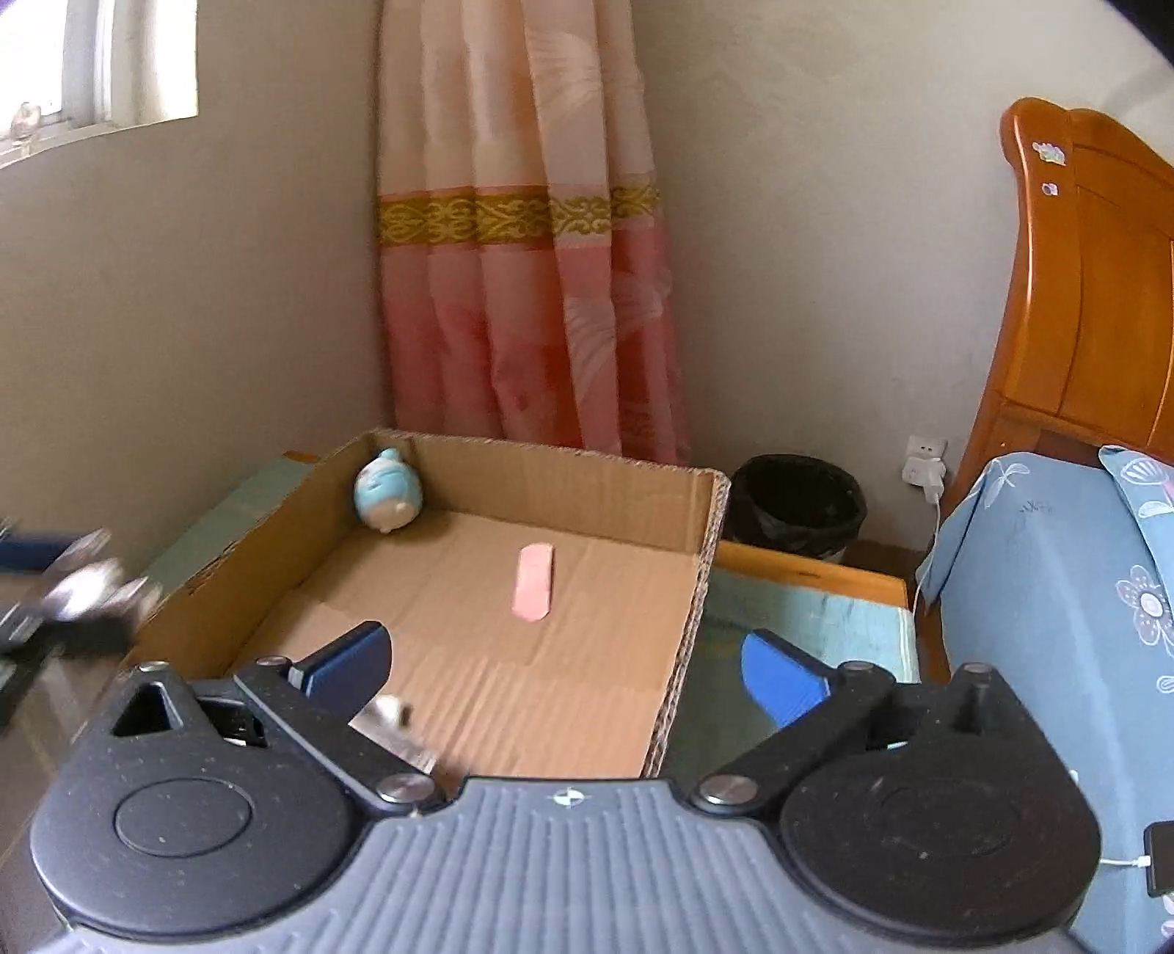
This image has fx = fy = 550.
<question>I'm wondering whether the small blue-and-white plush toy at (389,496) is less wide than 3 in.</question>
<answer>Yes</answer>
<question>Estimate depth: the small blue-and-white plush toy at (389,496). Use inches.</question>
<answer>13.7 in</answer>
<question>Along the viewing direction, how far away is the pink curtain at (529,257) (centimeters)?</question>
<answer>58.7 cm</answer>
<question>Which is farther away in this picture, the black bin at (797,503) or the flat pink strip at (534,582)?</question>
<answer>The black bin</answer>
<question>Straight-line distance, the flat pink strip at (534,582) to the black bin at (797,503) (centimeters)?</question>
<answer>83.8 cm</answer>
